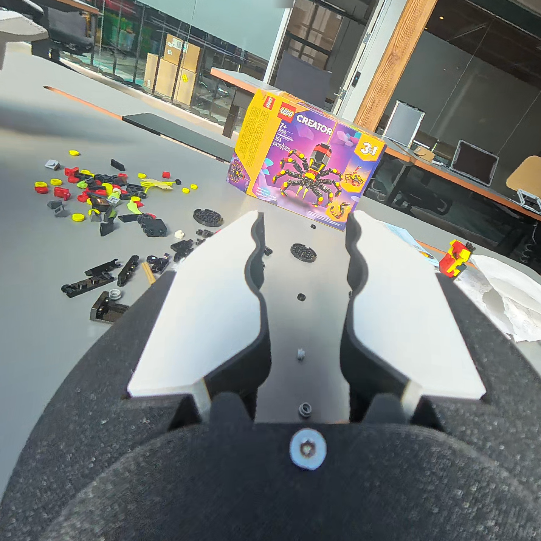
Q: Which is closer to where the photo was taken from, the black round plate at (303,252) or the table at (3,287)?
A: The nearer one is the table.
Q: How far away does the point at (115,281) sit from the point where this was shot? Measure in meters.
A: Close to 0.231 meters.
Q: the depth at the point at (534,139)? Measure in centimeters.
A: Its depth is about 321.2 centimeters.
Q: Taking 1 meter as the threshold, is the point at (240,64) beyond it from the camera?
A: yes
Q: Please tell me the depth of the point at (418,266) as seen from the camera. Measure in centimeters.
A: About 9.0 centimeters from the camera.
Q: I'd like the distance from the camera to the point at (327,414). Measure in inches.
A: Roughly 7.9 inches.
